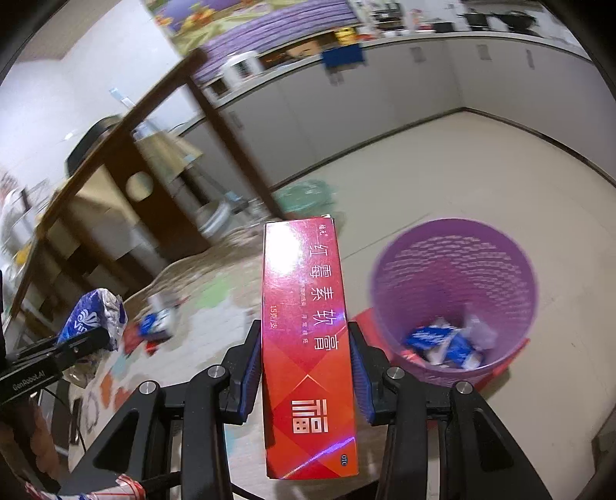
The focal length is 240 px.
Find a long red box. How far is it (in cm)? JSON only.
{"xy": [306, 339], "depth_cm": 10.1}
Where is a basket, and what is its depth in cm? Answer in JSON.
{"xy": [454, 269], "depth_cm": 32.5}
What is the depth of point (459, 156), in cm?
104.9
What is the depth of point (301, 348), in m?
0.100
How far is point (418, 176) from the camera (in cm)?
107.7
